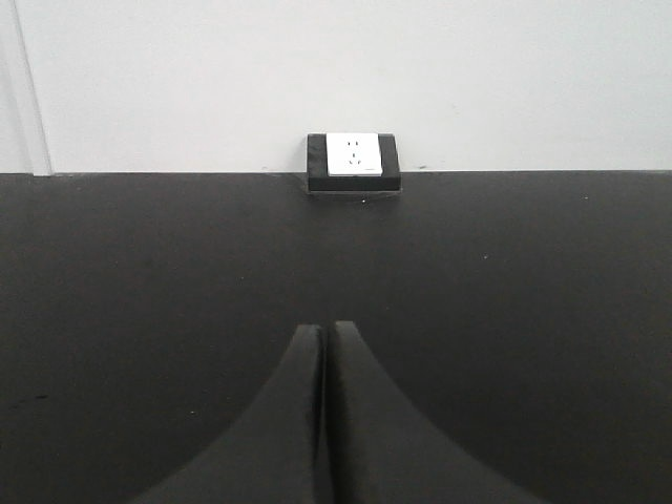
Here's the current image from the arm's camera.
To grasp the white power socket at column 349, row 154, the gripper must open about 8.6 cm.
